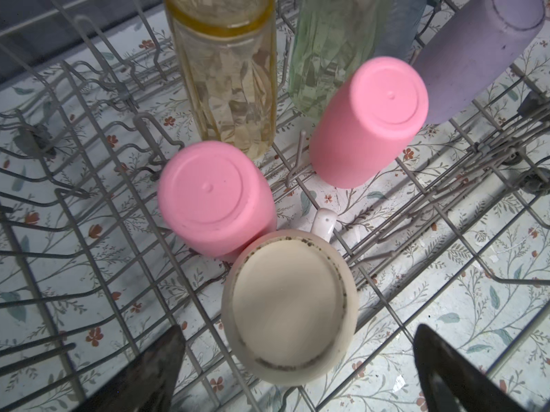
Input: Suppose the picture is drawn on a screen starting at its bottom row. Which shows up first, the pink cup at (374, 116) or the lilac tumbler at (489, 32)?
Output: the pink cup
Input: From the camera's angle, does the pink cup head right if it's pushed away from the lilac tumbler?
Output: no
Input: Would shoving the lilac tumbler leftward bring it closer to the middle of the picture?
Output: yes
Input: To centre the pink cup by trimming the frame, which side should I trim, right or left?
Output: left
